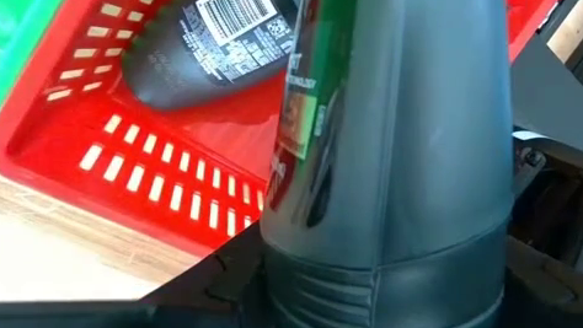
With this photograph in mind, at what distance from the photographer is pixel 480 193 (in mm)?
59

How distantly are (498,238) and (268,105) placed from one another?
4.68 inches

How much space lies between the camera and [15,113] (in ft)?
0.34

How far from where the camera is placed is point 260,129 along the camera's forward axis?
171mm

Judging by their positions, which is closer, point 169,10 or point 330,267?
point 330,267

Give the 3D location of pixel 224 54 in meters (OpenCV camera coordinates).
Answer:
(-0.022, -0.036, 0.132)

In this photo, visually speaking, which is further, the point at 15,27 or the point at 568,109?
the point at 568,109

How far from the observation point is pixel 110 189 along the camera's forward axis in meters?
0.12

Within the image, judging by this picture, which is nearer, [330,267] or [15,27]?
[330,267]

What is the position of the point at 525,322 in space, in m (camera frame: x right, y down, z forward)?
(0.039, 0.026, 0.063)

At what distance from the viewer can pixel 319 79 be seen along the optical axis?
61mm

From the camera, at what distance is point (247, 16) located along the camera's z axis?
4.82 inches

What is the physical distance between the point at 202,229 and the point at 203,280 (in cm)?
6.5

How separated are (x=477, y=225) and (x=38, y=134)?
0.11 meters

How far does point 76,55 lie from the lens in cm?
10.9

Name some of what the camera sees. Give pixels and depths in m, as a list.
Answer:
- green label (335, 10): 0.059 m
- white barcode label (237, 7): 0.122 m

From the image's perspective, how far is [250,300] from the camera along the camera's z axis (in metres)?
0.07

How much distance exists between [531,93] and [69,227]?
0.700 feet
